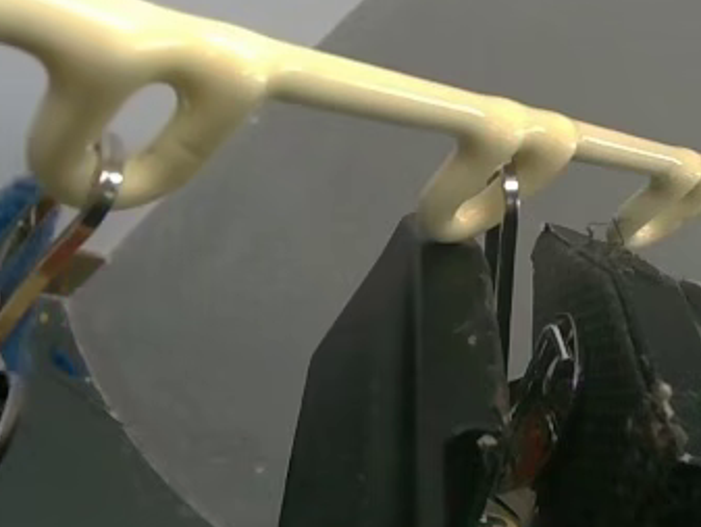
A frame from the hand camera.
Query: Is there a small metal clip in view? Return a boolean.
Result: true
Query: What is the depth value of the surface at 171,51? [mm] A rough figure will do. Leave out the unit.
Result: 69
